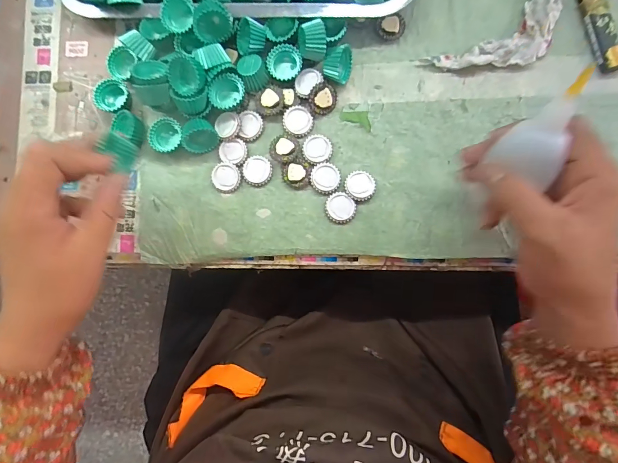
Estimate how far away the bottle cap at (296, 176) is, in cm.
32.4
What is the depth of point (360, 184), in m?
0.315
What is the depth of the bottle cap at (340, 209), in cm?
32.1
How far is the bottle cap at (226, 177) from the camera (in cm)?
32.8
